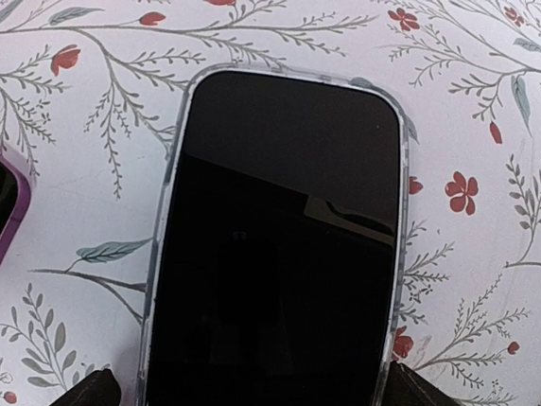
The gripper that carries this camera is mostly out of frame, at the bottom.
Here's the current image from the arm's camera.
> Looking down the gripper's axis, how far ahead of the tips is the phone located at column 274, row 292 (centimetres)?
1.1 centimetres
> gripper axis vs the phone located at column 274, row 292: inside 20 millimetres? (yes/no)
No
